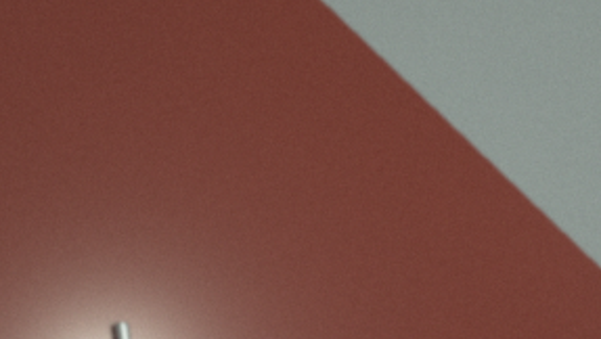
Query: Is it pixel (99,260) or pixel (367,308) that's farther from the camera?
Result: Pixel (367,308).
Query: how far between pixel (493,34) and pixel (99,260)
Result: 20.1 cm.
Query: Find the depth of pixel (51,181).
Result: 18.7 cm.
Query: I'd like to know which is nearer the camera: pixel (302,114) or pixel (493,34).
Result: Pixel (302,114).
